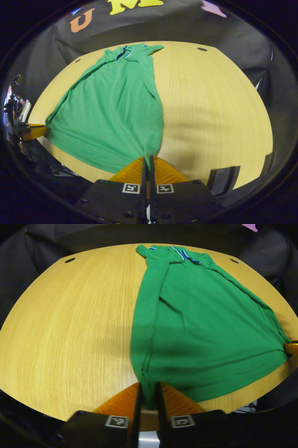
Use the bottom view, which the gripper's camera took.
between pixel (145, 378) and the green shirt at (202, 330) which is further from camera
The green shirt at (202, 330)
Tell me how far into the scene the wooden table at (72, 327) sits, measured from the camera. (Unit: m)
0.152 meters
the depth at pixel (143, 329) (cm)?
15.6 centimeters
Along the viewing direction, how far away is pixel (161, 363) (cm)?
13.8 centimeters
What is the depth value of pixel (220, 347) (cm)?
14.9 centimeters
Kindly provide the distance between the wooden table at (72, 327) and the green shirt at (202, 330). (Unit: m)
0.208 meters
